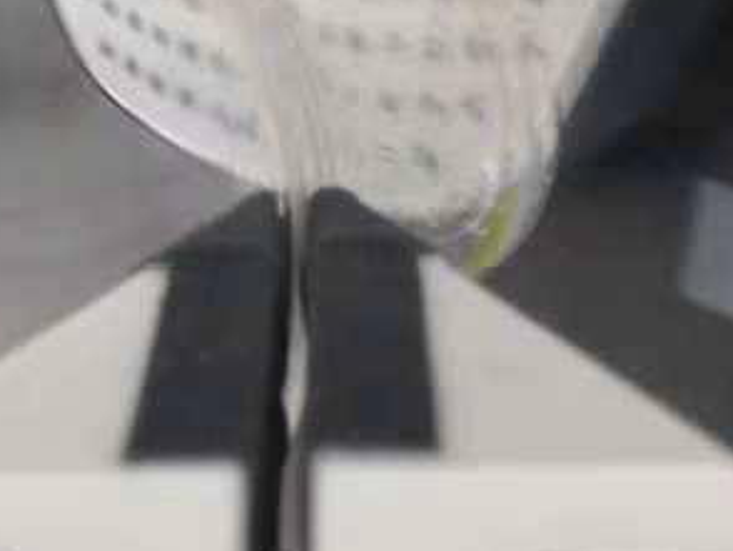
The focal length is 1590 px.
1. Which is nearer in depth, the spot at pixel (81,113) or the spot at pixel (624,285)?
the spot at pixel (81,113)
2. Quick one: depth of the spot at pixel (651,375)? A rough figure will do.
approximately 0.27 metres
3. Depth to the spot at pixel (719,260), please. A rough figure will do.
approximately 0.25 metres
4. Depth check: which is nearer the camera, the spot at pixel (16,305) or the spot at pixel (644,98)?
the spot at pixel (16,305)
5. Range to the spot at pixel (661,93)? A rough figure will do.
approximately 0.25 metres
